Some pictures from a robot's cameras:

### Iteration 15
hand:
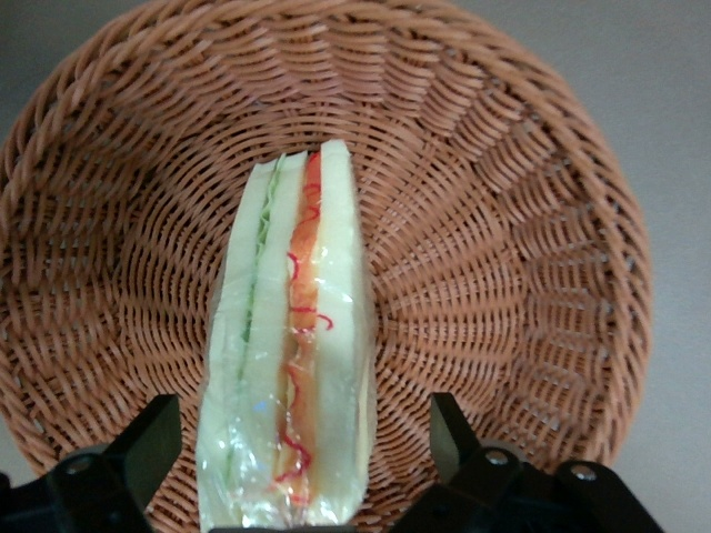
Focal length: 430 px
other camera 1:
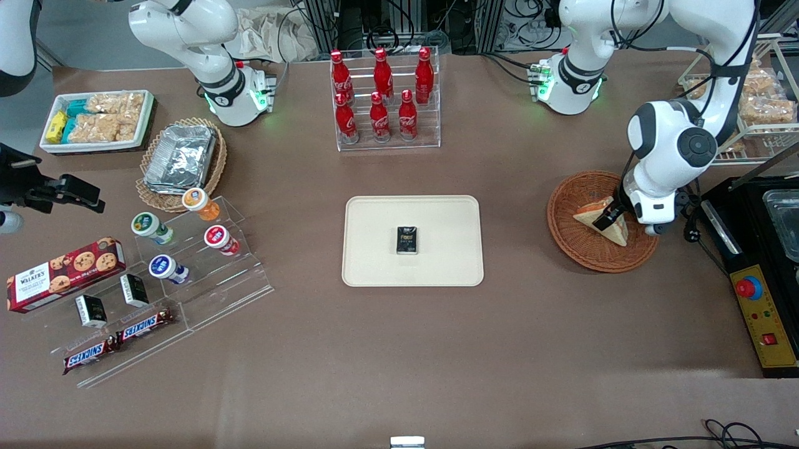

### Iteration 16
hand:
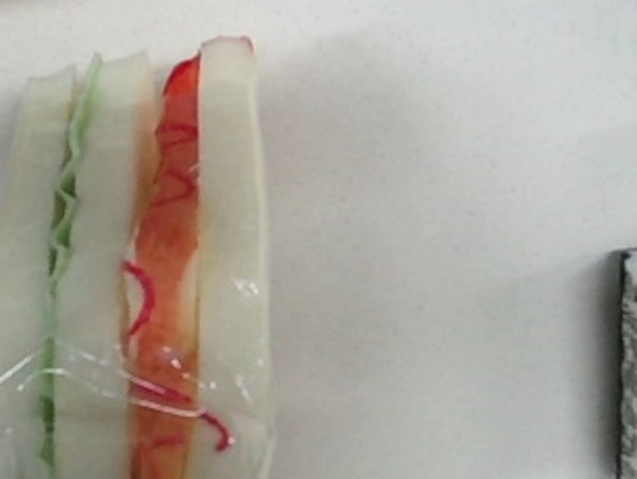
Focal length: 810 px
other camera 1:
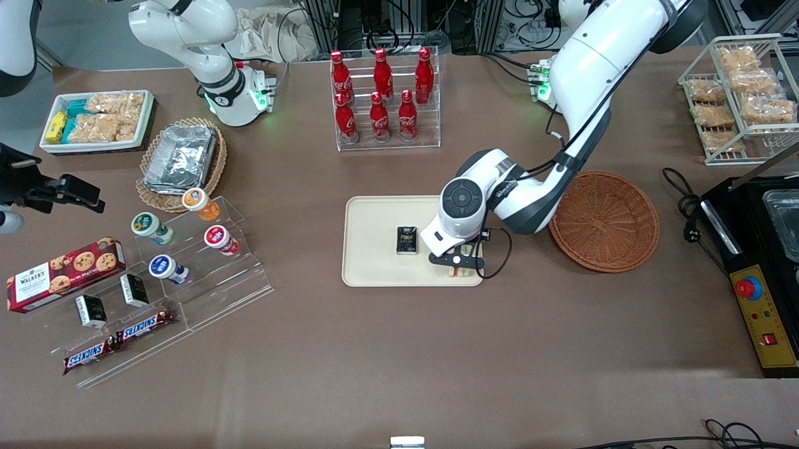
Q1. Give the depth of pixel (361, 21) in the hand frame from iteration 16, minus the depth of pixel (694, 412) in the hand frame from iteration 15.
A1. -0.047m

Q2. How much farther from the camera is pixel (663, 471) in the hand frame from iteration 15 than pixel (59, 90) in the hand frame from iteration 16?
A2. 0.089m

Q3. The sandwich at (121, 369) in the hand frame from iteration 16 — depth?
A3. approximately 0.128m

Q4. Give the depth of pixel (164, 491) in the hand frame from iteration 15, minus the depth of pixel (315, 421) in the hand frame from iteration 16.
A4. -0.141m

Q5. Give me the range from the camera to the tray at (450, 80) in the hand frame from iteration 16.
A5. approximately 0.205m

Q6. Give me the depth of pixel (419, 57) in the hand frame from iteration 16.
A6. approximately 0.203m

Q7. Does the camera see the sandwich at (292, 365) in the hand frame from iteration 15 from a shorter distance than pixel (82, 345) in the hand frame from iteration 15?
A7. yes

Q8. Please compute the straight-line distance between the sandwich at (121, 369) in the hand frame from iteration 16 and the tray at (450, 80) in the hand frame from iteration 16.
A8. approximately 0.117m

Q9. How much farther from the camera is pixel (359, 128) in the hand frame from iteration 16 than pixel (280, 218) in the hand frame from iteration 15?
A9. 0.039m

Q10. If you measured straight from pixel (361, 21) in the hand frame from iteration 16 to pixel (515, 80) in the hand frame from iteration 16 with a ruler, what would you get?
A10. approximately 0.041m

